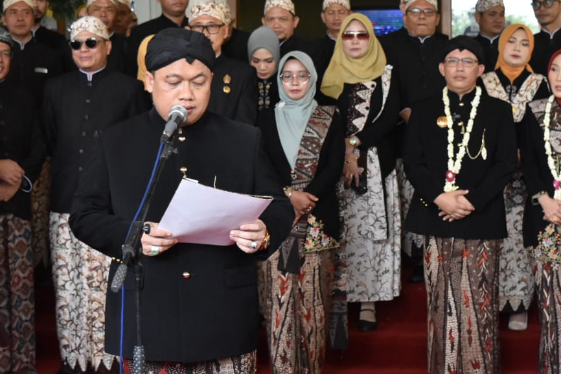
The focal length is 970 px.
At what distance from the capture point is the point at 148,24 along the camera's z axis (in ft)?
20.7

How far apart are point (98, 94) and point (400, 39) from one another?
2094 millimetres

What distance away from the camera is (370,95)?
5.32m

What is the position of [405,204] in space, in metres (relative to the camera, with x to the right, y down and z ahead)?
(0.75, 0.10, 5.80)

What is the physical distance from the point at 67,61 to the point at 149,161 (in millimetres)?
3686

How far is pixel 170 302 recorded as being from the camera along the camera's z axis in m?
2.71

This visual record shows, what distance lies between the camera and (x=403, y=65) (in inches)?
237

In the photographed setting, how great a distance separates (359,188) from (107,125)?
1409 millimetres

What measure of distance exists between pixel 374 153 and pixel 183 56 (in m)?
2.89

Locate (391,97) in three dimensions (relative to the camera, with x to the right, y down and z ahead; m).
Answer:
(0.61, -0.49, 5.33)

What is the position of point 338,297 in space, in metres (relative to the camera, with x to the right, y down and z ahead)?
(0.32, 0.60, 5.34)

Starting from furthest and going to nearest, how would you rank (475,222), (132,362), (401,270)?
(401,270) > (475,222) > (132,362)

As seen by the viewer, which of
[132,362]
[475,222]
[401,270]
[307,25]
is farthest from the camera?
[307,25]

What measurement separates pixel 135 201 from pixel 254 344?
0.54 m

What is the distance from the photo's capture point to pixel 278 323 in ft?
16.4

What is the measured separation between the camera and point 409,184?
227 inches

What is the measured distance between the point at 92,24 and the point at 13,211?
3.50 feet

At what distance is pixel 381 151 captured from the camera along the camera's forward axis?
214 inches

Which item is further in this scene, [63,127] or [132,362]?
[63,127]

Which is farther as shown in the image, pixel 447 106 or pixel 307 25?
pixel 307 25

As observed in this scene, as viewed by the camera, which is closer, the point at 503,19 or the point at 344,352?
the point at 344,352

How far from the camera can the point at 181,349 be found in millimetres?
2712

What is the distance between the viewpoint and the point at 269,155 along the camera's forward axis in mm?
4973
